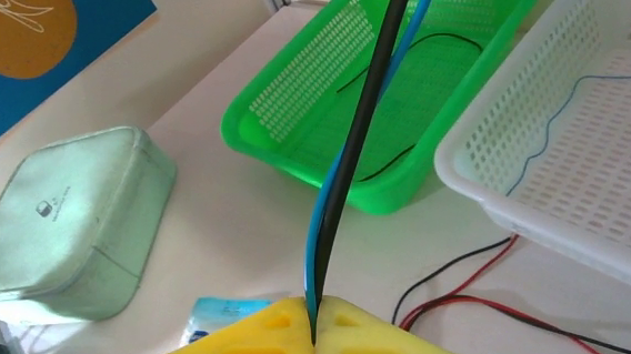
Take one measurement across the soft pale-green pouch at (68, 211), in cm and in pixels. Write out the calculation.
Actual span ≈ 26.2 cm
Opposite edges: (30, 320), (97, 131)
Span in pixels = √((97 - 30)² + (320 - 131)²) = 201 px
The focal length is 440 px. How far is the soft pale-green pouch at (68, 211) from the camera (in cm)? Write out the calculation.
Distance = focal length × actual span / span in pixels = 440 × 26.2 / 201 = 57.4 cm
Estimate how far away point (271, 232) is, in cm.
51.9
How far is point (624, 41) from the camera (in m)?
0.487
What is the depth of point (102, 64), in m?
0.734
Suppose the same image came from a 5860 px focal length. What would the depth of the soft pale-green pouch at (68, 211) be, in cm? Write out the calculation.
Distance = focal length × actual span / span in pixels = 5860 × 26.2 / 201 = 763.8 cm
